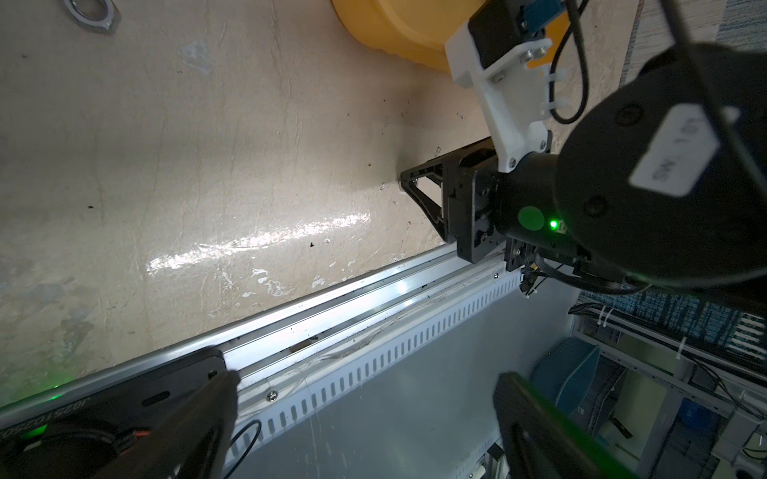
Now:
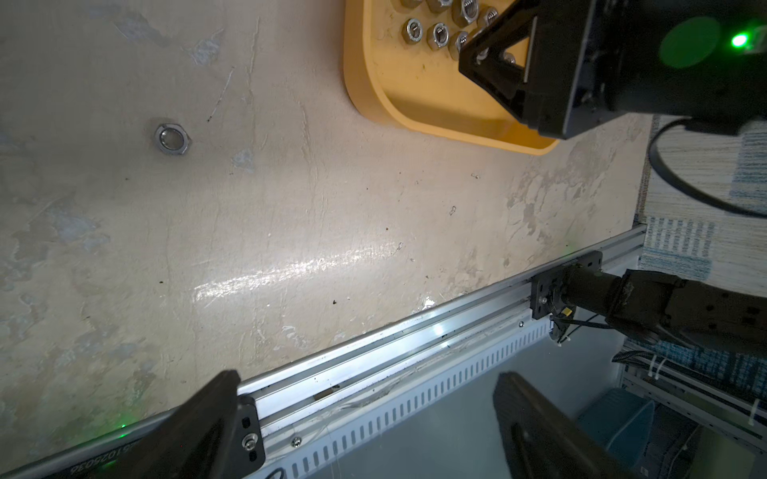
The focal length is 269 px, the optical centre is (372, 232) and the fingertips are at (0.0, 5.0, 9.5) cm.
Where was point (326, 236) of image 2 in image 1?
[301, 167]
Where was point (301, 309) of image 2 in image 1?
[273, 251]
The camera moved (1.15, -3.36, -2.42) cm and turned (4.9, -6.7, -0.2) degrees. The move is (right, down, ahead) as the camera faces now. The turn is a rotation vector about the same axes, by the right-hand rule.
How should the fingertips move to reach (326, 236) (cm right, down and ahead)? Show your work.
Same point in image 1: (301, 167)
Lens distortion: small, but non-square pixels can throw off triangulation
Depth ≈ 24.6 cm
Right of the camera = (x − centre x) × depth ÷ focal length = (326 − 372) × 24.6 ÷ 269 = -4.2 cm
Down from the camera = (y − centre y) × depth ÷ focal length = (236 − 232) × 24.6 ÷ 269 = 0.4 cm
Offset = (right, down, depth) − fingertips = (-4.2, 0.4, 24.6) − (0.0, 5.0, 9.5) = (-4.2, -4.6, 15.1) cm
Between the fingers? no
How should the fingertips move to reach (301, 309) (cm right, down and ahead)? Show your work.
Same point in image 1: (273, 251)
Lens distortion: small, but non-square pixels can throw off triangulation
Depth ≈ 24.8 cm
Right of the camera ≈ -6.6 cm
Down from the camera ≈ 6.6 cm
Offset = (right, down, depth) − fingertips = (-6.6, 6.6, 24.8) − (0.0, 5.0, 9.5) = (-6.6, 1.6, 15.3) cm
Between the fingers? no
